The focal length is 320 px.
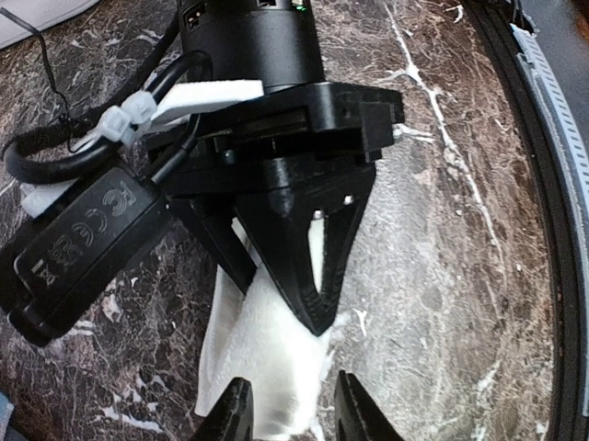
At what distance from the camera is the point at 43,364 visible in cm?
14.7

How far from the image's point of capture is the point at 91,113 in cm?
19.8

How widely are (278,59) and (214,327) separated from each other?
0.432 feet

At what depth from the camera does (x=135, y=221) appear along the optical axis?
6.9 cm

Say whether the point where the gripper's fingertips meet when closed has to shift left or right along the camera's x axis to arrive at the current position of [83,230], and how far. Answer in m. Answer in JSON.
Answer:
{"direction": "left", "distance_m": 0.047}

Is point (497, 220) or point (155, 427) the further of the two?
point (497, 220)

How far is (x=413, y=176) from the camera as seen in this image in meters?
0.21

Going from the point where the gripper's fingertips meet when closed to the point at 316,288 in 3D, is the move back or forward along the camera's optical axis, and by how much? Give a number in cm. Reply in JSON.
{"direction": "forward", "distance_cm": 3.1}

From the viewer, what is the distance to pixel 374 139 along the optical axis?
0.311 feet

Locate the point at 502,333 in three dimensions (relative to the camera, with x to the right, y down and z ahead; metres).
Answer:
(0.157, 0.081, 0.184)

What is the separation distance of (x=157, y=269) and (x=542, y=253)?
0.961ft

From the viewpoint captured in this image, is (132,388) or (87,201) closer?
(87,201)

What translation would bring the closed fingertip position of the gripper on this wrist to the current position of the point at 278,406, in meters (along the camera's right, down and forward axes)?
(-0.006, 0.026, 0.029)

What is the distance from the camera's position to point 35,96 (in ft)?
0.65

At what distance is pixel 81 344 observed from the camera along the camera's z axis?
15.5 cm

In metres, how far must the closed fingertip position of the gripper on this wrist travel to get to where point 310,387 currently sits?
0.04

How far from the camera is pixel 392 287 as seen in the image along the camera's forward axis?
0.609ft

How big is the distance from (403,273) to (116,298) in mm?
177

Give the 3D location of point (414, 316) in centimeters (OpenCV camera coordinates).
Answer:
(8.0, 6.0, 18.2)

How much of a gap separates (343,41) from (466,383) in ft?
0.93

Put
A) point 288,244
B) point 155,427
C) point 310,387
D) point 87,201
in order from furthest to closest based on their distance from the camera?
point 155,427 → point 310,387 → point 288,244 → point 87,201

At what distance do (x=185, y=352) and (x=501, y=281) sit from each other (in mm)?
221

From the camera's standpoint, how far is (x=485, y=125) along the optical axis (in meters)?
0.23

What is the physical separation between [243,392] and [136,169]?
0.16 m

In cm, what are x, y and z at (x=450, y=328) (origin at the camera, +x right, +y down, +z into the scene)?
(10.8, 7.0, 18.1)

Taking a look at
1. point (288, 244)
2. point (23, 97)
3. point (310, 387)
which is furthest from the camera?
point (23, 97)

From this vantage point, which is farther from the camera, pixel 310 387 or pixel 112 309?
pixel 112 309
